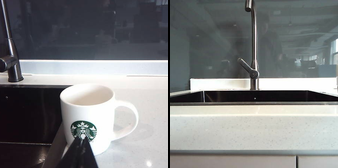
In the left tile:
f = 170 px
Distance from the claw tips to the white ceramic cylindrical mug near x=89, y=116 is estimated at 134 millimeters.
